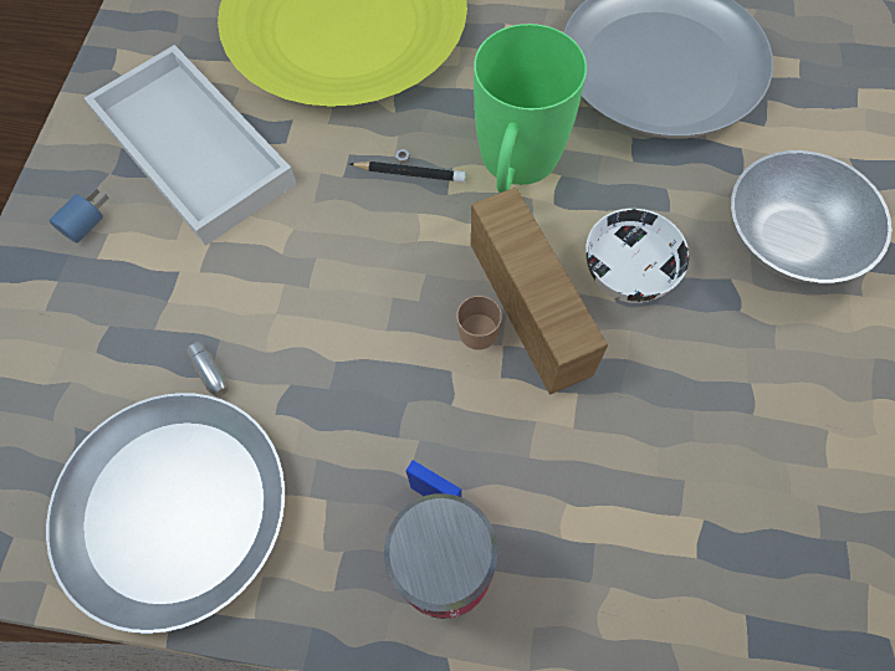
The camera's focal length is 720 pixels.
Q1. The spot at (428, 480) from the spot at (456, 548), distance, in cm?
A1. 7.3

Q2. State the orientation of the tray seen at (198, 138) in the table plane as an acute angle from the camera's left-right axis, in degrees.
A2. 49

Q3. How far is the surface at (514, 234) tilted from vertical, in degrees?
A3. 90

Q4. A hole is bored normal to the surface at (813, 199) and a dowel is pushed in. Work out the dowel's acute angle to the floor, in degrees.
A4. 54

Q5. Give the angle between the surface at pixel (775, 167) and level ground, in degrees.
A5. 62

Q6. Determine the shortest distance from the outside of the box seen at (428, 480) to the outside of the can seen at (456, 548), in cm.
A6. 0.4

